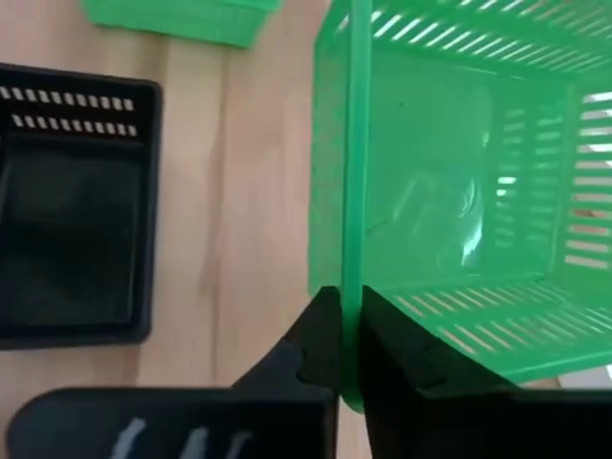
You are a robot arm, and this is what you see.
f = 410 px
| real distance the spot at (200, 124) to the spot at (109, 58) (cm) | 8.5 |
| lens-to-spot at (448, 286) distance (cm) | 18.0 |
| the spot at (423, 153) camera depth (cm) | 17.2 |
